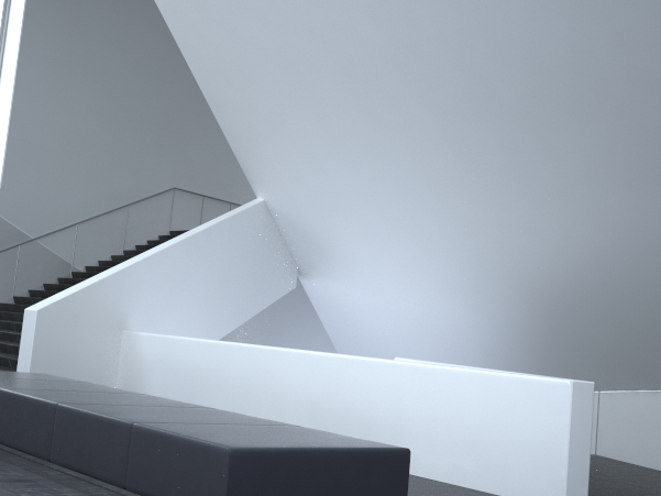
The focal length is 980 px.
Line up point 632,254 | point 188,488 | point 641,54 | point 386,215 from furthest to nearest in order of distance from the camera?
point 386,215 → point 632,254 → point 641,54 → point 188,488

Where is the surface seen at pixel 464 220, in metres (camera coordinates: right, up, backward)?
(1.80, 0.37, -13.09)

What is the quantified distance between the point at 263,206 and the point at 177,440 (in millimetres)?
12246

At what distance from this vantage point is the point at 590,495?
9487 mm

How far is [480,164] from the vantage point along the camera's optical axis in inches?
464

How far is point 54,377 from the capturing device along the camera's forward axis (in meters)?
10.3

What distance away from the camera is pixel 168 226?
2446cm

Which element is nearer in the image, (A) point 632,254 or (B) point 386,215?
(A) point 632,254

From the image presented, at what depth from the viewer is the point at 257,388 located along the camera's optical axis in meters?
11.8

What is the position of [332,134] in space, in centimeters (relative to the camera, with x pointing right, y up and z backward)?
(3, 164, -1408)

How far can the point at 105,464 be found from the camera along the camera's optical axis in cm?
671

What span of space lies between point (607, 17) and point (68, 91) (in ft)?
51.2

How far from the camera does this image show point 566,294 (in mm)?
12557

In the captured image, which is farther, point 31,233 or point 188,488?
point 31,233

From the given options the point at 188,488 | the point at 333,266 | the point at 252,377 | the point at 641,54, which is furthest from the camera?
the point at 333,266

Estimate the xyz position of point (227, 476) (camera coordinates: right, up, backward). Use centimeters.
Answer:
(-59, -131, -563)

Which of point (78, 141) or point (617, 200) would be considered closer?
point (617, 200)

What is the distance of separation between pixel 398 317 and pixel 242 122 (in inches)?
176

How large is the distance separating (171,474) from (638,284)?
690 cm

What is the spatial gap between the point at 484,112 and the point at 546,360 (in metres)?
4.93

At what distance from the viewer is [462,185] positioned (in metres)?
12.5

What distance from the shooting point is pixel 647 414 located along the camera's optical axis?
12.8m

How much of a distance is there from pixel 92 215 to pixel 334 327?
6298 millimetres
